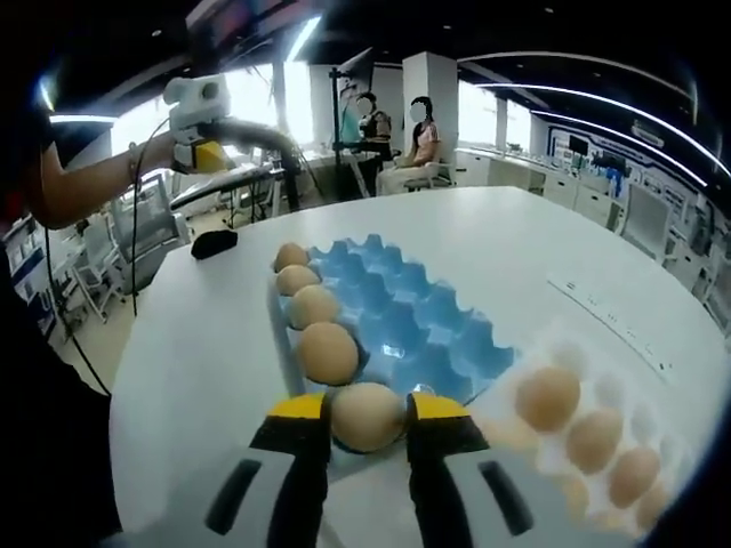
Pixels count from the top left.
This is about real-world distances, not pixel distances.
A straight line from the point at (262, 418) to the point at (398, 98) would be 5234 mm long.
Taking depth into account, the point at (240, 363) and the point at (513, 361) are 222 mm apart.
Depth-wise, the point at (455, 119) exceeds the point at (513, 361) by 3357 mm.
The depth at the point at (292, 161) is 617 mm.
The distance from the point at (455, 119) to the point at (292, 161) is 4295 mm.
The point at (262, 418) appears at a camera distance of 142 mm.
